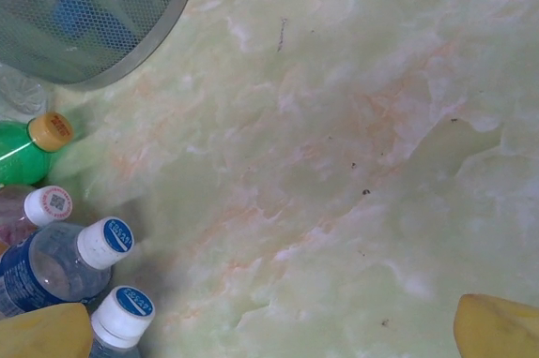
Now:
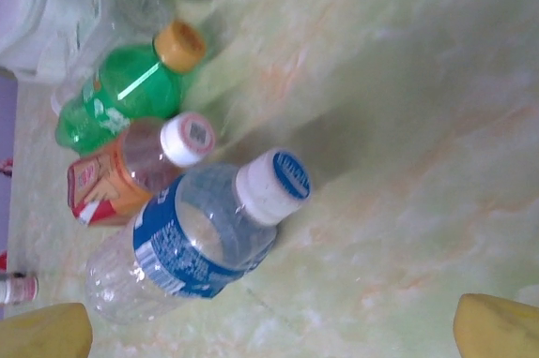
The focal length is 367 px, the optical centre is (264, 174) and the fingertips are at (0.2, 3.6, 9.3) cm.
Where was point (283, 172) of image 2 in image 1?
[112, 234]
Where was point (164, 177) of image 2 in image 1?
[26, 232]
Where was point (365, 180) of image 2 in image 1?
[172, 243]
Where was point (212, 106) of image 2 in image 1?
[75, 176]
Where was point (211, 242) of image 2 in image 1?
[59, 281]
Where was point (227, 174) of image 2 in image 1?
[75, 231]
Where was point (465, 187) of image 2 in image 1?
[224, 253]
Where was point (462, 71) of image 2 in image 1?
[229, 182]
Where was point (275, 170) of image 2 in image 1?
[105, 233]
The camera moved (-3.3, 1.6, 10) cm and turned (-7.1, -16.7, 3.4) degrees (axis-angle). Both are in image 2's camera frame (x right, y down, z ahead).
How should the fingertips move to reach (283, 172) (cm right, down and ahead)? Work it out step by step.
Same point in image 1: (112, 234)
Lens distortion: small
Without the rotation = (112, 234) rotated by (7.1, 16.7, -3.4) degrees = (230, 190)
Parallax in x = 230 - 283 = -53 px
Pixels from centre = 230 - 264 = -34 px
Depth = (focal length * move right - pixels from centre * move ahead) / parallax = (367 * (-3.3) - (-34) * 10) / (-53) = (-1211.1 - (-340)) / (-53) = -871.1 / (-53) = 16.4 cm
Right of the camera = (x - centre x) * depth / focal length = (283 - 264) * 16.4 / 367 = 0.8 cm
Down from the camera = (y - centre y) * depth / focal length = (172 - 174) * 16.4 / 367 = -0.1 cm
From the fingertips = (right, down, depth) - fingertips = (0.8, -0.1, 16.4) - (0.2, 3.6, 9.3) = (0.6, -3.7, 7.1) cm
Between the fingers? no
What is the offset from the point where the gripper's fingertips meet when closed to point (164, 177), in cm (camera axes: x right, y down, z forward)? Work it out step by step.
Same point in image 1: (26, 232)
Lens distortion: too large to triangulate
Depth: about 23.4 cm
Right of the camera = (x - centre x) * depth / focal length = (164 - 264) * 23.4 / 367 = -6.4 cm
Down from the camera = (y - centre y) * depth / focal length = (177 - 174) * 23.4 / 367 = 0.2 cm
From the fingertips = (right, down, depth) - fingertips = (-6.4, 0.2, 23.4) - (0.2, 3.6, 9.3) = (-6.6, -3.4, 14.1) cm
Between the fingers? no
